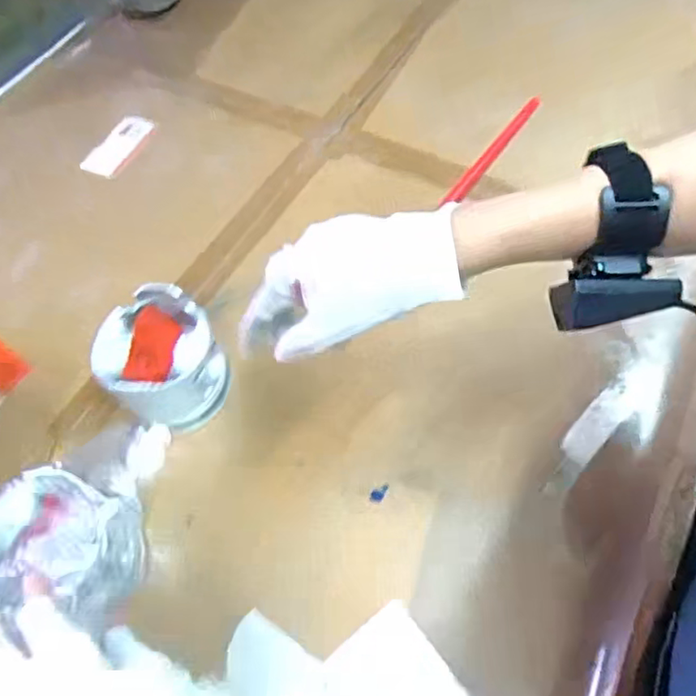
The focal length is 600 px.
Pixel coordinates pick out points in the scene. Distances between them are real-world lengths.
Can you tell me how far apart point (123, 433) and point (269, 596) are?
0.173 m

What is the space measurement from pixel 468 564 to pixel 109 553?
25.6 cm

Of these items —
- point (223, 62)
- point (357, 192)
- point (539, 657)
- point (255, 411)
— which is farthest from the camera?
point (223, 62)

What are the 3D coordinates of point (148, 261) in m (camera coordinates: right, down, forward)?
(-0.224, -0.097, 0.675)

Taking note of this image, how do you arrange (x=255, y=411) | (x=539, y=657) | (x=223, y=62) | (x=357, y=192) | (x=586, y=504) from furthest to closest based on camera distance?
(x=223, y=62)
(x=357, y=192)
(x=255, y=411)
(x=586, y=504)
(x=539, y=657)

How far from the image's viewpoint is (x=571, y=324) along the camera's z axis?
14.04 inches

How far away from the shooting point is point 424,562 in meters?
0.452

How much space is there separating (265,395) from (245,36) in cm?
57.6

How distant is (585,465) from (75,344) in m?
0.491

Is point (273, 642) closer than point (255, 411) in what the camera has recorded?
Yes

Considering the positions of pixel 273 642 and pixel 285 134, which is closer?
pixel 273 642

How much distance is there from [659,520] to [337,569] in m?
0.243

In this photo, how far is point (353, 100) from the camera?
69.9 cm

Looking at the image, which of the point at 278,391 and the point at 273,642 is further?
the point at 278,391

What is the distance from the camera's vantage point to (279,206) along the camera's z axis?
0.630m

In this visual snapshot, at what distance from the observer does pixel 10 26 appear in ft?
2.899

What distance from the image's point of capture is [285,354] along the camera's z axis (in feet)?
1.273

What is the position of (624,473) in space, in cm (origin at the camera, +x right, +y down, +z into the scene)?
(21.6, 9.8, 46.8)

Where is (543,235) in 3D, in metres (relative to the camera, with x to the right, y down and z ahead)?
(0.109, -0.063, 0.334)

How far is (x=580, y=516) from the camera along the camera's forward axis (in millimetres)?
460

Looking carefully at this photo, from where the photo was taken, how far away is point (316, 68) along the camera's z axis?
84.5 centimetres

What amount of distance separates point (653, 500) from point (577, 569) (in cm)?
8.0

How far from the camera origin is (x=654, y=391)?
0.485 meters
